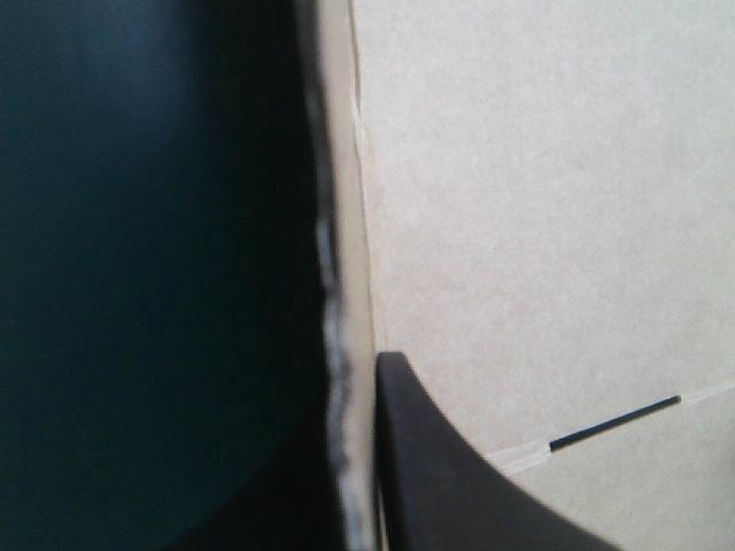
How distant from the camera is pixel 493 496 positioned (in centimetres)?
6.8

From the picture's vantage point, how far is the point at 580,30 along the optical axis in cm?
17.0

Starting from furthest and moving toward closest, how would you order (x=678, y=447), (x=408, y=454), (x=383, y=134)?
1. (x=678, y=447)
2. (x=383, y=134)
3. (x=408, y=454)

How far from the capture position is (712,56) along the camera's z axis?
0.187 meters

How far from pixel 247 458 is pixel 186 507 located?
0.021 meters

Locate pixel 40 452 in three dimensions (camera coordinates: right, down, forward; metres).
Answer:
(-0.082, 0.052, 0.146)

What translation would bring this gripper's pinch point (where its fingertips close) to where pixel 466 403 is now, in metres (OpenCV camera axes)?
(0.032, 0.020, 0.066)

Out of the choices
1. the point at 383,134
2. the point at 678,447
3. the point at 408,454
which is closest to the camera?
the point at 408,454

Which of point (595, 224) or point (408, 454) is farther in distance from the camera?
point (595, 224)

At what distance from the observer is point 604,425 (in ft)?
0.680

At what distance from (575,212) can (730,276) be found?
2.94 inches

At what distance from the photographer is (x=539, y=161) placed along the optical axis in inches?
6.86

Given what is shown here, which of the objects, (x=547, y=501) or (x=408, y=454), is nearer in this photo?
(x=408, y=454)

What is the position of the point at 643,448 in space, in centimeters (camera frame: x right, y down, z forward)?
(10.5, 7.6, 21.5)

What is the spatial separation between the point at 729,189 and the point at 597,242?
56 mm

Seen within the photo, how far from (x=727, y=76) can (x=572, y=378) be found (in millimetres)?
114

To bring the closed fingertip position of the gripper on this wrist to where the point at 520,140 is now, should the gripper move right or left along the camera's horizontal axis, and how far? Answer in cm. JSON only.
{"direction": "right", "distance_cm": 4.6}

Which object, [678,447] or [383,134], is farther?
[678,447]

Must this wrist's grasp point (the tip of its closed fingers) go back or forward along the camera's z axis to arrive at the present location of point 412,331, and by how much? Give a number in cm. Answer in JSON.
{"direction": "forward", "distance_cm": 5.4}

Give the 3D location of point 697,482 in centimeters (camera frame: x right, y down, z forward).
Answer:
(13.3, 9.4, 22.8)

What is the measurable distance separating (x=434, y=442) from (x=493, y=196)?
104 millimetres

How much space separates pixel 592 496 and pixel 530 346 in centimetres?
7.0

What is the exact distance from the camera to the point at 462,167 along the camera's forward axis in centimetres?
16.7

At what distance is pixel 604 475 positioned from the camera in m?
0.212

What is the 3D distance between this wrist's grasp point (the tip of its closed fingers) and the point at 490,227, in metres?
0.076

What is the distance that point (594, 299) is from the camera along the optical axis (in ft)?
0.632

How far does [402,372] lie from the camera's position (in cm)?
10.5
